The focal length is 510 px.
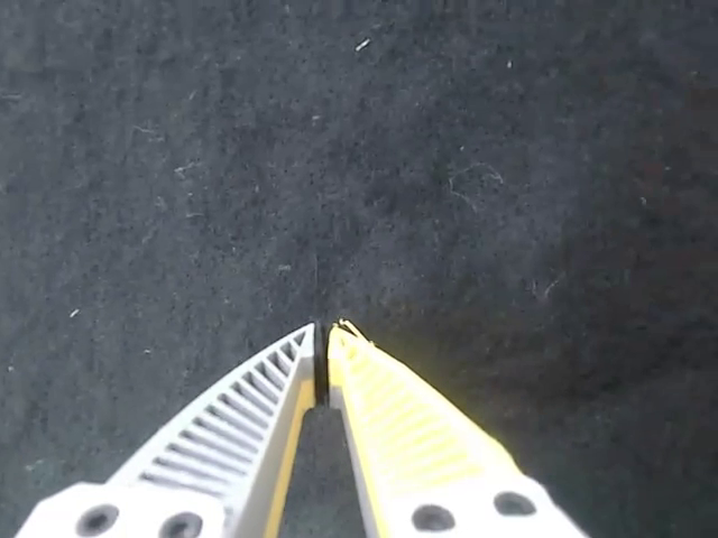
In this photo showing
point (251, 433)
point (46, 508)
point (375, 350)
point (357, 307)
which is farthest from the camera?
point (357, 307)

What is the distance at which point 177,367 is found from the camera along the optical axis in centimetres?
14.6

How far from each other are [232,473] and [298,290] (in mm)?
64

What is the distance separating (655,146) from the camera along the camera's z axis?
12.5cm

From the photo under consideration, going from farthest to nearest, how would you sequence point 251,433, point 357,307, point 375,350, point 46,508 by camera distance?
point 357,307
point 375,350
point 251,433
point 46,508

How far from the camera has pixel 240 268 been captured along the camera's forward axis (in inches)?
5.69

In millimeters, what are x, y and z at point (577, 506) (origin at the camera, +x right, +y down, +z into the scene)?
(55, 58, 121)

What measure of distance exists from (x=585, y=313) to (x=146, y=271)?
0.120m

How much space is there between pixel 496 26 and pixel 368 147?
0.151ft

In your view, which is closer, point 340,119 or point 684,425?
point 684,425

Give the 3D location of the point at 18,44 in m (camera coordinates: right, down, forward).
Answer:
(-0.110, -0.073, 0.171)

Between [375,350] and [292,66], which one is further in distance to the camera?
[292,66]

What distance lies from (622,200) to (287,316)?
90 millimetres

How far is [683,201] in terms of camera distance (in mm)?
122

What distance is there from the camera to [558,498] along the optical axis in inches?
4.81

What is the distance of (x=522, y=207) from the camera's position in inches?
5.11

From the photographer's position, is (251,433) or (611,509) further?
(611,509)

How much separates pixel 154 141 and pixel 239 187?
3.2 centimetres

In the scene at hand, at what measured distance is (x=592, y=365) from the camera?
123 mm

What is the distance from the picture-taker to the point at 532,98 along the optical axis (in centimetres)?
13.2

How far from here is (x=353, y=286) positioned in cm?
13.7

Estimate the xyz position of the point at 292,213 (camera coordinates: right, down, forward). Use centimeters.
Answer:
(-1.5, -1.4, 14.3)

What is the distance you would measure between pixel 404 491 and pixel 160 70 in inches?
5.48
